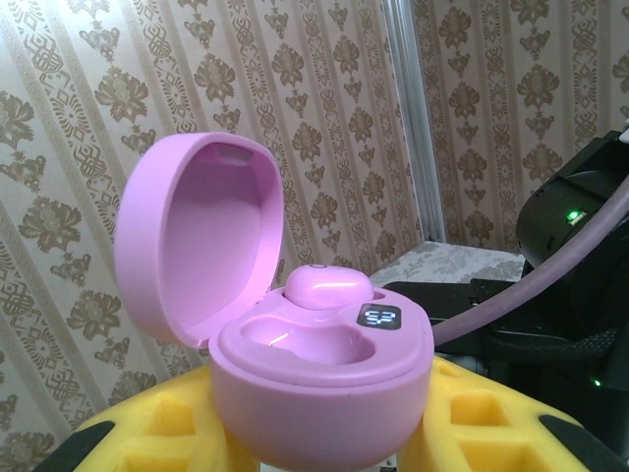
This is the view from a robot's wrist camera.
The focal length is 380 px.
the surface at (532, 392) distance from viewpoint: 17.8 cm
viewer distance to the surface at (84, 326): 52.5 cm
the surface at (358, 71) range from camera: 76.6 cm
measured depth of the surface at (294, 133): 69.4 cm
